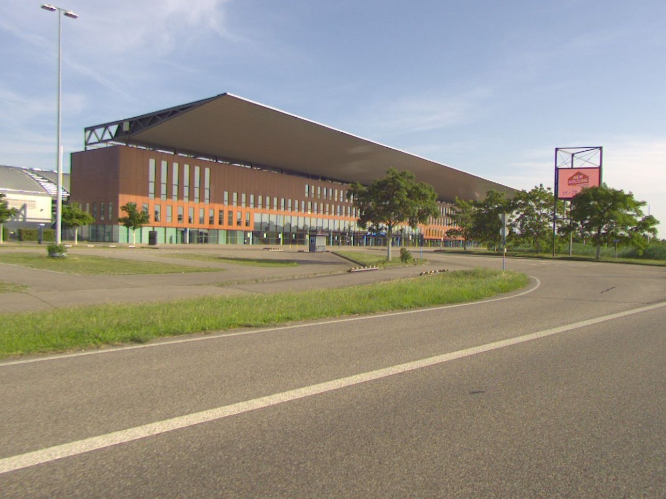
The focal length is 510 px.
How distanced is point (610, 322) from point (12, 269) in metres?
31.6

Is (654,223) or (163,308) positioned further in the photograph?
(654,223)

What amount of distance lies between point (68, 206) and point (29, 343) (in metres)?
71.5

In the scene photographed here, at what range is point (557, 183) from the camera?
7388 centimetres

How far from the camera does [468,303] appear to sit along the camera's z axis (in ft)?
47.8

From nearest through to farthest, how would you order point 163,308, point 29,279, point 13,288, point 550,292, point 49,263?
point 163,308
point 550,292
point 13,288
point 29,279
point 49,263

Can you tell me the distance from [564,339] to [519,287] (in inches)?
516

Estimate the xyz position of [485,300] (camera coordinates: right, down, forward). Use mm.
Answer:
(4560, 1474, 15521)

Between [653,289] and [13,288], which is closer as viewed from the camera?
[653,289]

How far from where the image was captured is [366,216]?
5091 cm

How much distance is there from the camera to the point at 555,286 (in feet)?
69.8

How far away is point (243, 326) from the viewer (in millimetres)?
9933

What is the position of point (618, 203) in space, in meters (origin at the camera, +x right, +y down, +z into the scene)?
(37.23, -5.75, 68.43)

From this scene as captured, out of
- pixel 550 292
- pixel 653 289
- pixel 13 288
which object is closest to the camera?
pixel 550 292

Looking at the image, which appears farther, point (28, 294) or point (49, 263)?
point (49, 263)

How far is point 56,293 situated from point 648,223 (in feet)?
216

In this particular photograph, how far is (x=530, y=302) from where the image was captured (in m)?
15.0

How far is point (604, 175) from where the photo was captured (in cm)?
7200

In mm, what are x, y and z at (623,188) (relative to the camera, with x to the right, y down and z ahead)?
(34446, -6984, 62178)

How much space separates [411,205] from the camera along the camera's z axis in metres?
47.5

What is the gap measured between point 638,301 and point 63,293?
21.0 m

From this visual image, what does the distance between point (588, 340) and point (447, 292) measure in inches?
271

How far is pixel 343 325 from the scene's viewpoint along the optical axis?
10227mm
